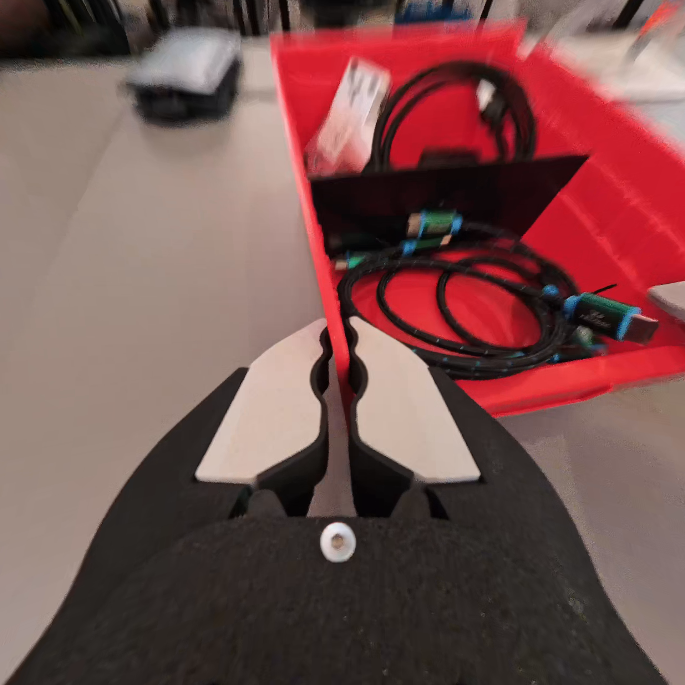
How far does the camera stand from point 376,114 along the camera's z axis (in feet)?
0.787

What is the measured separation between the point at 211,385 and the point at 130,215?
8.26 inches

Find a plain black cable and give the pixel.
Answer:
[519,111]

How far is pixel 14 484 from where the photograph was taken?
6.83 inches

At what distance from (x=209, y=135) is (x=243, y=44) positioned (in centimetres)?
27.2

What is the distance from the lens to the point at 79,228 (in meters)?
0.274

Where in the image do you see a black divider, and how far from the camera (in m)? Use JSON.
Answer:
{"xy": [445, 196], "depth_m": 0.203}

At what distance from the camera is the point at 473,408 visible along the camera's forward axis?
7.9 cm

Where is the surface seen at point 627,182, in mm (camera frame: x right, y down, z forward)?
(182, -102, 184)

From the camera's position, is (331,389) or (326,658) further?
(331,389)

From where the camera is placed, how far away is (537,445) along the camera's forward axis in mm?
186

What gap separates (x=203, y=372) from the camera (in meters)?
0.207

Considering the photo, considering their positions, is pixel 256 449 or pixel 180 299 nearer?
pixel 256 449

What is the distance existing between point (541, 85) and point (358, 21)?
1661 millimetres

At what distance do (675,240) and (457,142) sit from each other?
0.208 m

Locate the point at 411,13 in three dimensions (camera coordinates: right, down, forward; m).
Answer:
(0.402, -1.924, 1.682)

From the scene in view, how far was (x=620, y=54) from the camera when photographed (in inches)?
17.73

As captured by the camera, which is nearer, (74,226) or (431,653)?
(431,653)

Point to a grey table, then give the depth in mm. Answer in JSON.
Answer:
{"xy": [155, 259], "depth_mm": 256}

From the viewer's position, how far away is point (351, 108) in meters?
0.242

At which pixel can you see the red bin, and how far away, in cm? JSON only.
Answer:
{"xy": [600, 229], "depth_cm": 20.0}

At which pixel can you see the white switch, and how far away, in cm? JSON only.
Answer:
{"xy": [352, 115], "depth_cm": 24.3}
